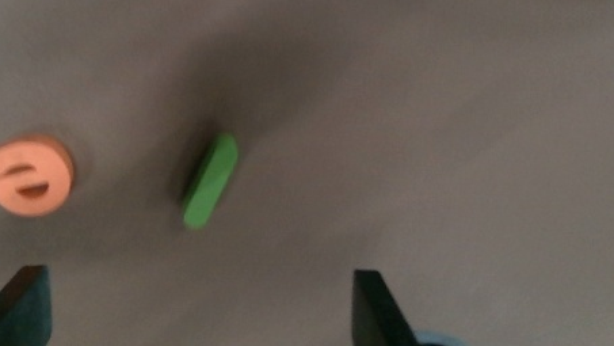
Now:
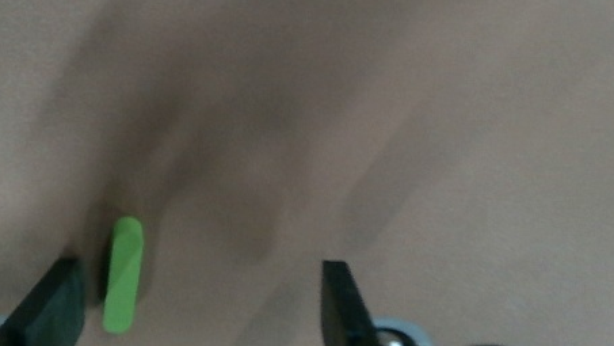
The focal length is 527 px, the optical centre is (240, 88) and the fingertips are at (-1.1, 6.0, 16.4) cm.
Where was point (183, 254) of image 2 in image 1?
[263, 184]
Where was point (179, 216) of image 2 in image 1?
[267, 150]
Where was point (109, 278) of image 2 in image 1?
[199, 183]
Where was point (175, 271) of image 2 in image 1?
[249, 193]
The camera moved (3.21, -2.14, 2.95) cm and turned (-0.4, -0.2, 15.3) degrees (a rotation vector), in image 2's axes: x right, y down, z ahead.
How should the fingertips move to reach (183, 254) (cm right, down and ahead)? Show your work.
In image 1: (263, 184)
Lens distortion: small
Corrected for the turn = (263, 184) rotated by (0.4, 0.2, -15.3) degrees = (289, 171)
Disparity in x = 289 - 183 = 106 px
Pixels from centre = 289 - 240 = 49 px
Depth = (focal length * move right - pixels from centre * move ahead) / disparity = (527 * 3.21 - 49 * 2.95) / 106 = (1691.67 - 144.55) / 106 = 1547.12 / 106 = 14.6 cm
Right of the camera = (x - centre x) * depth / focal length = (183 - 240) * 14.6 / 527 = -1.6 cm
Down from the camera = (y - centre y) * depth / focal length = (254 - 88) * 14.6 / 527 = 4.6 cm
Offset = (right, down, depth) - fingertips = (-1.6, 4.6, 14.6) - (-1.1, 6.0, 16.4) = (-0.5, -1.4, -1.8) cm
If I closed now, would that point be between the fingertips? maybe
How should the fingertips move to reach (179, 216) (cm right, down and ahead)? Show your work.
In image 1: (267, 150)
Lens distortion: small
Corrected for the turn = (267, 150) rotated by (0.4, 0.2, -15.3) degrees = (284, 137)
Disparity in x = 284 - 179 = 105 px
Pixels from centre = 284 - 240 = 44 px
Depth = (focal length * move right - pixels from centre * move ahead) / disparity = (527 * 3.21 - 44 * 2.95) / 105 = (1691.67 - 129.8) / 105 = 1561.87 / 105 = 14.9 cm
Right of the camera = (x - centre x) * depth / focal length = (179 - 240) * 14.9 / 527 = -1.7 cm
Down from the camera = (y - centre y) * depth / focal length = (216 - 88) * 14.9 / 527 = 3.6 cm
Offset = (right, down, depth) - fingertips = (-1.7, 3.6, 14.9) - (-1.1, 6.0, 16.4) = (-0.6, -2.4, -1.5) cm
If I closed now, would that point be between the fingertips? no
